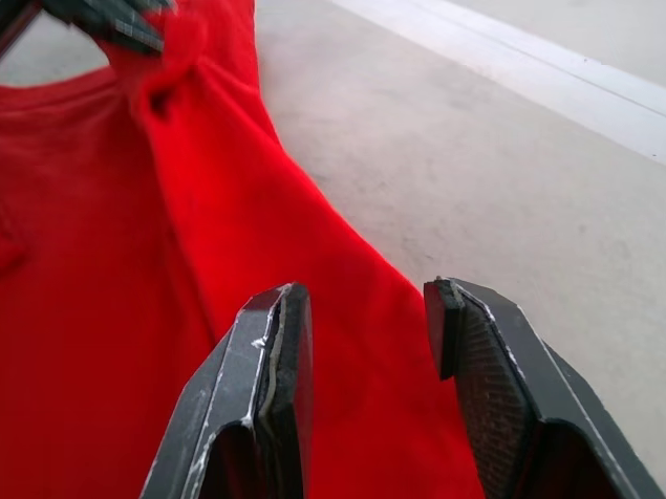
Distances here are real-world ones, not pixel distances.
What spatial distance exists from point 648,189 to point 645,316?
5.6 centimetres

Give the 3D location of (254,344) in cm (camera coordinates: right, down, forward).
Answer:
(-1.3, 1.6, 6.8)

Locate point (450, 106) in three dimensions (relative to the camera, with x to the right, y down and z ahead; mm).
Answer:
(54, -66, 187)

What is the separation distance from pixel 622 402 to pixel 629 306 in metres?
0.03

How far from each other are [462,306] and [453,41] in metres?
0.20

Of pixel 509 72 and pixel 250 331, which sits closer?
pixel 250 331

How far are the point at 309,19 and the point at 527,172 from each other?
0.578 ft

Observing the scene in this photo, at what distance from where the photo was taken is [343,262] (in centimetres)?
13.6

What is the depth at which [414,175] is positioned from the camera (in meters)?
0.16

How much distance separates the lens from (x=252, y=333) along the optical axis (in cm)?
7.0

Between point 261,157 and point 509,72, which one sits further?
point 509,72

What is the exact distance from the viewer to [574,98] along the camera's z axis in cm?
18.3

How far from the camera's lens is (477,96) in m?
0.19

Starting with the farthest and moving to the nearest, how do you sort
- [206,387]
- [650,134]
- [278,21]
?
[278,21]
[650,134]
[206,387]

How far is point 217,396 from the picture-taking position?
60 mm

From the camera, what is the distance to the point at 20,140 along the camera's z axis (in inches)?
7.70

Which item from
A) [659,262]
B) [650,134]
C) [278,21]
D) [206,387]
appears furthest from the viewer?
[278,21]

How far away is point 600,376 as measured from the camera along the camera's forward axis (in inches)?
4.25

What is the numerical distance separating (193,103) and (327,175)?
0.06 m

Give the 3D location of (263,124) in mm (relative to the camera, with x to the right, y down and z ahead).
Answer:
(-29, -52, 170)

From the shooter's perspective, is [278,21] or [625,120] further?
[278,21]

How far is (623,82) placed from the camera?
0.19m

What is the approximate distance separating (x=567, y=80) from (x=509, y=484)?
0.19 m
